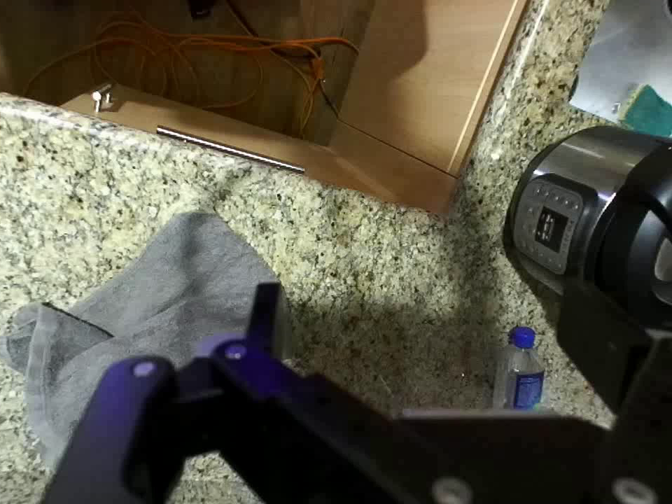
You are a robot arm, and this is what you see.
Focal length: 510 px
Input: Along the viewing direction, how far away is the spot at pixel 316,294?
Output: It's about 0.705 m away.
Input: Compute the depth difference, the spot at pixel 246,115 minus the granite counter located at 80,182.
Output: Around 0.849 m deeper.
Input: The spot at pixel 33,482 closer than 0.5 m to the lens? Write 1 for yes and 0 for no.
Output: 0
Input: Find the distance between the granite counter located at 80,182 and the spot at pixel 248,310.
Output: Roughly 0.240 m.
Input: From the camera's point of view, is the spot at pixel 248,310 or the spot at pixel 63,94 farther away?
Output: The spot at pixel 63,94 is deeper.
